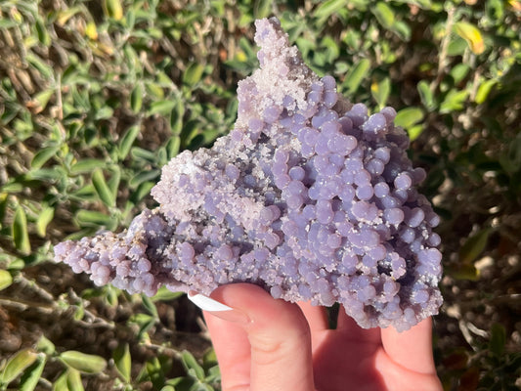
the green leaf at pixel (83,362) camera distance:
9.9 inches
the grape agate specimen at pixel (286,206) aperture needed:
4.3 inches
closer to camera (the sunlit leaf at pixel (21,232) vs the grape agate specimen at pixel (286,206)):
the grape agate specimen
